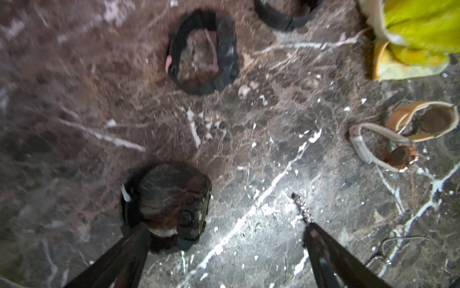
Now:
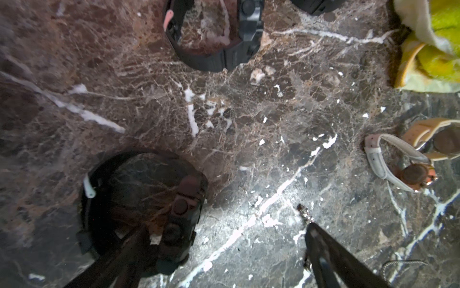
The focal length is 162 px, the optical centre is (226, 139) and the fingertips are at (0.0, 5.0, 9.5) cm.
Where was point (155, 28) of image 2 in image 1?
[159, 69]
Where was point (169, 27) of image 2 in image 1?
[169, 67]
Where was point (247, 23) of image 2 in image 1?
[225, 59]
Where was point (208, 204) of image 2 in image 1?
[214, 200]
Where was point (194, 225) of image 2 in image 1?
[203, 215]
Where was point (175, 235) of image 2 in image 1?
[187, 220]
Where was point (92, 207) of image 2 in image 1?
[129, 208]
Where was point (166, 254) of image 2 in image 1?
[183, 234]
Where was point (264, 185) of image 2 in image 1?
[259, 180]
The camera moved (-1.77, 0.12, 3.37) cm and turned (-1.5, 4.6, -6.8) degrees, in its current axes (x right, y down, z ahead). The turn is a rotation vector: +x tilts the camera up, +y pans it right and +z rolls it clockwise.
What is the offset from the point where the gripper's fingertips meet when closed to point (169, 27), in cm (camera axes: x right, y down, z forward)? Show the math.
Same point in image 1: (169, 67)
Lens distortion: small
Without the rotation = (169, 67) rotated by (1.5, -4.6, 6.8) degrees = (163, 52)
Parallax in y = 52 − 27 = 25 px
Pixels from centre = 52 − 139 = -87 px
Depth = (focal length × move down − pixels from centre × move ahead) / parallax = (162 × 0.12 − (-87) × 3.37) / 25 = (19.44 − (-293.19)) / 25 = 312.63 / 25 = 12.5 cm
Right of the camera ≈ -4.4 cm
Down from the camera ≈ -8.1 cm
From the fingertips = (right, down, depth) − fingertips = (-4.4, -8.1, 12.5) − (0.0, 5.0, 9.5) = (-4.4, -13.1, 3.0) cm
Between the fingers? no
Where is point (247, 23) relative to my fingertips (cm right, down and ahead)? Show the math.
Same point in image 1: (225, 59)
Lens distortion: small
Without the rotation = (225, 59) rotated by (1.5, -4.6, 6.8) degrees = (222, 53)
Parallax in y = 53 − 23 = 30 px
Pixels from centre = 53 − 139 = -86 px
Depth = (focal length × move down − pixels from centre × move ahead) / parallax = (162 × 0.12 − (-86) × 3.37) / 30 = (19.44 − (-289.82)) / 30 = 309.26 / 30 = 10.3 cm
Right of the camera ≈ 1.4 cm
Down from the camera ≈ -6.9 cm
From the fingertips = (right, down, depth) − fingertips = (1.4, -6.9, 10.3) − (0.0, 5.0, 9.5) = (1.4, -11.9, 0.8) cm
Between the fingers? no
